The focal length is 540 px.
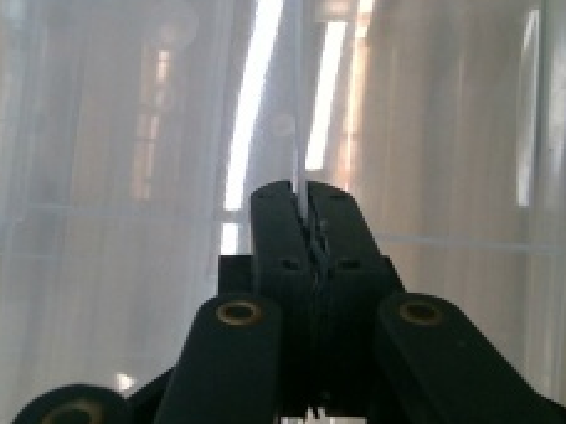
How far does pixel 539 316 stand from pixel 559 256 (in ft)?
0.101

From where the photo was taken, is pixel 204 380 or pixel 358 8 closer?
pixel 204 380

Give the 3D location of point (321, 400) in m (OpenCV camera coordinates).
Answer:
(0.006, 0.028, 0.083)

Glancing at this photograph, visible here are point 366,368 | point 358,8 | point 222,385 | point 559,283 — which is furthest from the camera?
point 358,8

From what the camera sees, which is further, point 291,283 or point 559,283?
point 559,283

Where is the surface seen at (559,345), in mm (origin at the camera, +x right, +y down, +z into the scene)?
(133, 64, 271)

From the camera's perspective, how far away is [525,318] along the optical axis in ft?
0.907

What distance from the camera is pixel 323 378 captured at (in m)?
0.082

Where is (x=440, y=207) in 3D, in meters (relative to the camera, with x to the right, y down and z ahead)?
(0.081, -0.003, 0.287)

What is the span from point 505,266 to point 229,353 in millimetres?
244

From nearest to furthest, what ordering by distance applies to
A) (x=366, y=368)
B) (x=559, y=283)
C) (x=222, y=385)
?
(x=222, y=385) → (x=366, y=368) → (x=559, y=283)

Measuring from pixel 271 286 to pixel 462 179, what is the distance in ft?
0.737

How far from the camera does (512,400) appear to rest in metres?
0.059

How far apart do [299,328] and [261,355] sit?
0.057 feet

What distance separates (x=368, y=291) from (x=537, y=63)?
24.2cm

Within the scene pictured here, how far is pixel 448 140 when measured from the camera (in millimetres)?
288

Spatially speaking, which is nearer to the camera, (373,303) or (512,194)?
(373,303)

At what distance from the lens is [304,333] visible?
83 mm

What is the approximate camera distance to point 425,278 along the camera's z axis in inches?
11.32

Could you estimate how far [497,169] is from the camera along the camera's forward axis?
282mm

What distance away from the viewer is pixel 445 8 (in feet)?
0.952

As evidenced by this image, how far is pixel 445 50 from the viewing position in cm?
28.9

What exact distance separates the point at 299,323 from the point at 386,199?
0.717 feet
